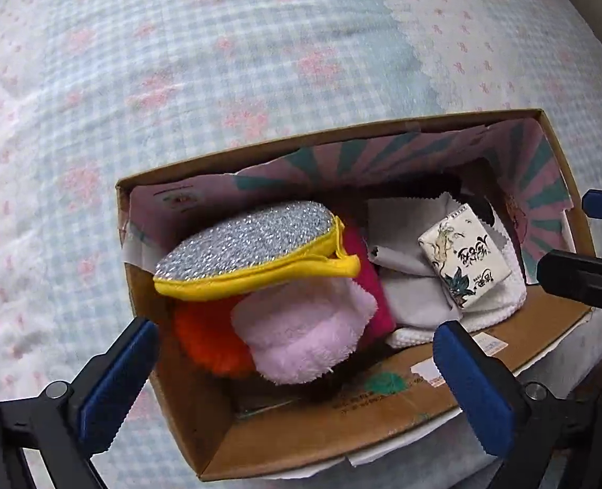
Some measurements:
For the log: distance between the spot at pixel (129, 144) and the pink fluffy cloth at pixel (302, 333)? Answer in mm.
About 249 mm.
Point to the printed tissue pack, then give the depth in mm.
(466, 259), 209 mm
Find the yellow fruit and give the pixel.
I can't find the yellow fruit in this picture.
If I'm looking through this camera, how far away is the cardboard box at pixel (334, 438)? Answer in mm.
Around 162 mm.
